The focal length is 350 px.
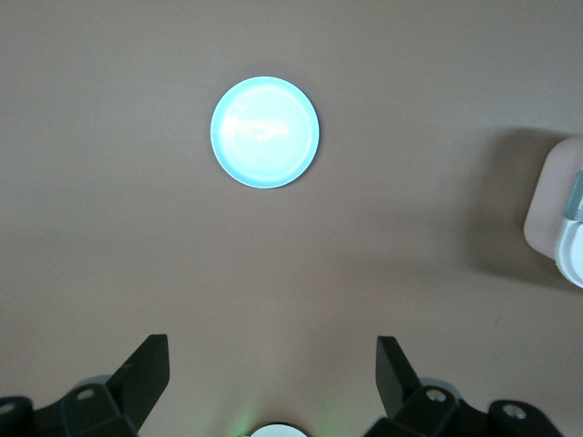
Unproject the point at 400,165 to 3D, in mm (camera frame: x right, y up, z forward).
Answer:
(181, 98, 603)

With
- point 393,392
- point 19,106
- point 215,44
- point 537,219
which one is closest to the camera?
point 393,392

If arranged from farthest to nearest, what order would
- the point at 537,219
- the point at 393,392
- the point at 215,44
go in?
1. the point at 215,44
2. the point at 537,219
3. the point at 393,392

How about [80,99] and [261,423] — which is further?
[261,423]

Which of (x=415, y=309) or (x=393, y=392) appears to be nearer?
(x=393, y=392)

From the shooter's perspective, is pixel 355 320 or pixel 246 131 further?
pixel 355 320

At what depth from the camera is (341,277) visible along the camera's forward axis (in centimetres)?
64.6

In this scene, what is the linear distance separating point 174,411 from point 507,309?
68.4 cm

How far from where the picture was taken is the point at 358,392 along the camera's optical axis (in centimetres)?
68.6

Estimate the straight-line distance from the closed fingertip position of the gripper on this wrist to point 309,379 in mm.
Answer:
581

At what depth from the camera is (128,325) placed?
70.1cm

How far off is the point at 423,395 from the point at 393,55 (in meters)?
0.582

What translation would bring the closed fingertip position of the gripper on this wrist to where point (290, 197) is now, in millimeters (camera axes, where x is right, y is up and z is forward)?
(3, 107, 464)

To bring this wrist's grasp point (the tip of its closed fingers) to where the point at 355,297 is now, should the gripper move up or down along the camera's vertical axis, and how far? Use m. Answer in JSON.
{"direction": "down", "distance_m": 0.076}

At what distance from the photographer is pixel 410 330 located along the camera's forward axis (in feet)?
2.147

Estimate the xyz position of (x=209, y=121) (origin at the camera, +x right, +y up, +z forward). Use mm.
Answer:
(-148, 177, 616)

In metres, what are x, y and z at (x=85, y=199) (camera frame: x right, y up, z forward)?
(-0.394, 0.043, 0.661)

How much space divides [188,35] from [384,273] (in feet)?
1.762

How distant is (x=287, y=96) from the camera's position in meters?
0.590

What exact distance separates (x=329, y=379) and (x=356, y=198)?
356 mm

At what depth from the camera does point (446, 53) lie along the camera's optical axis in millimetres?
565

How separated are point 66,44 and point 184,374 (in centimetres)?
65.2

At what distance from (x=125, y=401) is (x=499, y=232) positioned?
0.644 m

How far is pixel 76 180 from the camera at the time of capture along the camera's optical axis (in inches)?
25.80

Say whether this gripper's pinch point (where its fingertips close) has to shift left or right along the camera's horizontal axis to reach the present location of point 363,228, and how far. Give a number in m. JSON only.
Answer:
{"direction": "right", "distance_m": 0.134}

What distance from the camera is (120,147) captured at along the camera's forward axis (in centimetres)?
63.7

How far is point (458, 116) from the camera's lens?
58.1cm
